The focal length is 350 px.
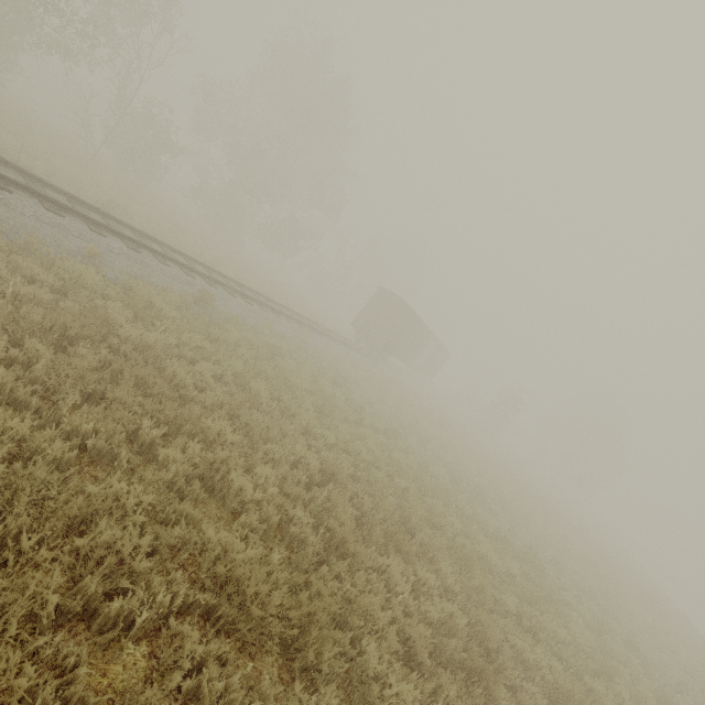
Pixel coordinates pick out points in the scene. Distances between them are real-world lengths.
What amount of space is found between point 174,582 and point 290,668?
1582 millimetres

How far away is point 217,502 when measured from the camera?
16.0ft

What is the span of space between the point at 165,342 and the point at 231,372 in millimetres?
1871

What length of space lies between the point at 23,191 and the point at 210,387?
6505mm

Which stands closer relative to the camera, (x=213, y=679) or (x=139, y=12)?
(x=213, y=679)

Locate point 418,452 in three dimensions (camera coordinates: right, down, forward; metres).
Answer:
(2.62, 3.99, 14.09)

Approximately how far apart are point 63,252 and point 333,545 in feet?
27.1

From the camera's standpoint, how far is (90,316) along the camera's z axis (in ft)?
19.8

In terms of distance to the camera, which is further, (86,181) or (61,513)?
(86,181)

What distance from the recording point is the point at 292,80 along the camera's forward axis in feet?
91.0

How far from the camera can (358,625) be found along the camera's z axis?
451 centimetres

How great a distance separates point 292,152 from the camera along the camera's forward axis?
32.6m

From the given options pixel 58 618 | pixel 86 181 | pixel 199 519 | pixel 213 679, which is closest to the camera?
pixel 58 618

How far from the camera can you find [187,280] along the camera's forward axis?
38.1 ft

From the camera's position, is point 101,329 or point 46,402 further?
point 101,329

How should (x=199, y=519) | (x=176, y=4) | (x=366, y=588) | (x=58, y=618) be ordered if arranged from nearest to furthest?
(x=58, y=618)
(x=199, y=519)
(x=366, y=588)
(x=176, y=4)

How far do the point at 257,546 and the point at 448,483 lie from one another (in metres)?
9.99

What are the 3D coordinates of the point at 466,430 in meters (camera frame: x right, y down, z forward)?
(10.09, 6.87, 31.19)

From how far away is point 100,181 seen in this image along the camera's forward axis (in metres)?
16.8

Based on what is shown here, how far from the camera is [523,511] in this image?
17.0 meters

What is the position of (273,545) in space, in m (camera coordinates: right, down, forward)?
(-1.13, 2.77, 5.05)

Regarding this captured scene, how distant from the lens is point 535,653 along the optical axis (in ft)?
20.7

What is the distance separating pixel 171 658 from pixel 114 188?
2212 cm
